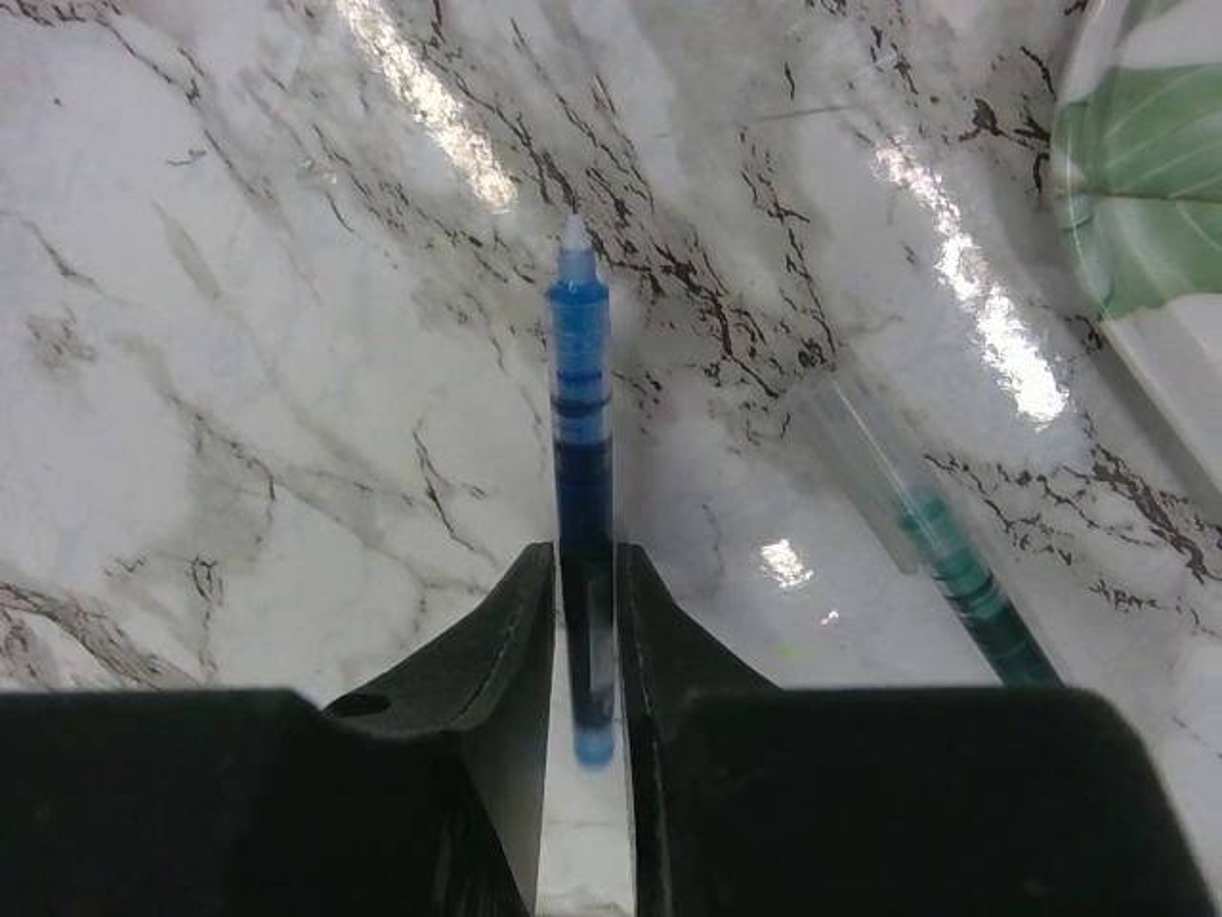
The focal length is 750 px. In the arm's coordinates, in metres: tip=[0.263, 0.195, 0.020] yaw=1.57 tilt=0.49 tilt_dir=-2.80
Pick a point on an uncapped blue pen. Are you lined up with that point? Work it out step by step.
Uncapped blue pen: at (579, 400)
Going straight down, the gripper lands at: (585, 561)
Gap right in the image: about 0.000 m
Gap up in the image: about 0.035 m
Image right, in the arm's axes = (cos(yaw), sin(yaw)) = (cos(1.57), sin(1.57)) = (0.001, 1.000)
Image up, in the arm's axes = (-sin(yaw), cos(yaw)) = (-1.000, 0.001)
Move = gap right * image right + gap up * image up = 0.000 * (0.001, 1.000) + 0.035 * (-1.000, 0.001) = (-0.035, 0.000) m
Target = tip + move = (0.263, 0.195) + (-0.035, 0.000) = (0.228, 0.195) m
Distance to move = sqrt((-0.035)^2 + 0.000^2) = 0.035 m
Lined up (within 0.02 m)? 0.035 >= 0.02, so no
